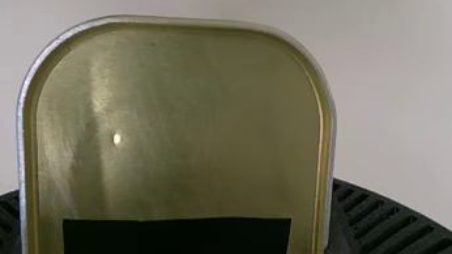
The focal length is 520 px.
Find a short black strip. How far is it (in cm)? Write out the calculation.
Pixel: (175, 244)
Edges: (64, 245), (288, 243)
Apparent size = sqrt((288 - 64)**2 + (245 - 243)**2) = 224 px
True size ~ 4.1 cm
Distance = focal length * true size / apparent size = 520 * 4.1 / 224 = 9.5 cm
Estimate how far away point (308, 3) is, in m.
0.268
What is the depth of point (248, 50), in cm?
9.2
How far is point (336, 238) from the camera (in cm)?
9.4
